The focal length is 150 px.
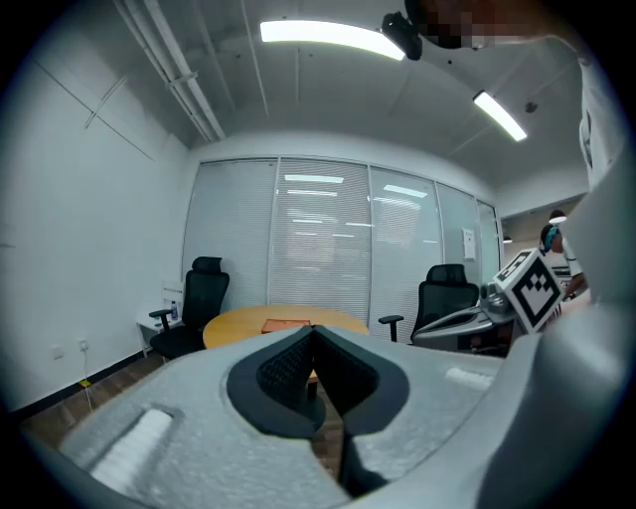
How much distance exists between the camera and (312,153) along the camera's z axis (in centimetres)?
173.5

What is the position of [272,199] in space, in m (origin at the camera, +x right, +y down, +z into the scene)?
(-0.511, -0.607, 1.646)

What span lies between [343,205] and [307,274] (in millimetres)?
899

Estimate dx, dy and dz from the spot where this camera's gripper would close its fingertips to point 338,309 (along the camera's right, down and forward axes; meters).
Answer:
(0.228, 0.587, 1.469)

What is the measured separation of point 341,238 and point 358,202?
498 mm

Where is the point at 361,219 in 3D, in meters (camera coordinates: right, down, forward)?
(0.519, -0.382, 1.698)

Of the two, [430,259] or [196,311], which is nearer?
[196,311]

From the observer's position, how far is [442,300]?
1.009 meters

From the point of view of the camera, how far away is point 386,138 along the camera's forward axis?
1.854 meters

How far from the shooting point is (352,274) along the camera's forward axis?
5.340 ft

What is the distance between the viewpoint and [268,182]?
1.665 meters

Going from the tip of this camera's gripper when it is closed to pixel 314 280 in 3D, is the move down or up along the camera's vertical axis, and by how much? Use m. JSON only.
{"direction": "down", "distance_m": 0.261}

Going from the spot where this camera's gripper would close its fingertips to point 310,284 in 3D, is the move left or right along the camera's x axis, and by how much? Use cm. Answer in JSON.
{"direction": "left", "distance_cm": 7.7}

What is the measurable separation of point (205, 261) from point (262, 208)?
2.833ft

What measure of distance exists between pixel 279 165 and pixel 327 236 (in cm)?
106.6

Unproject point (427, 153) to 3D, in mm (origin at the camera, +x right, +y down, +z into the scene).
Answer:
(1865, -1654, 1914)

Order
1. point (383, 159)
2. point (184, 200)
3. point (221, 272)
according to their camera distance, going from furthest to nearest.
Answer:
point (383, 159) → point (184, 200) → point (221, 272)

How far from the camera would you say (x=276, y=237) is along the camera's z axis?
1.600 metres

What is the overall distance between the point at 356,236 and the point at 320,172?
89.5 cm

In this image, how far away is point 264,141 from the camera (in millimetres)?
1696

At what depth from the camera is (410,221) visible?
1757 millimetres

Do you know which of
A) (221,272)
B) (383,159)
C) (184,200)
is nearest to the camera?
(221,272)

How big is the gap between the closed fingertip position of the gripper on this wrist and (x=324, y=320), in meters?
1.034

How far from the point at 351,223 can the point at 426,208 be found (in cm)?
120.2

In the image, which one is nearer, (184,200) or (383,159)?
(184,200)

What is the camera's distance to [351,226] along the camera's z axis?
1.680 metres

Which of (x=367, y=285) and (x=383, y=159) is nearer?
(x=367, y=285)
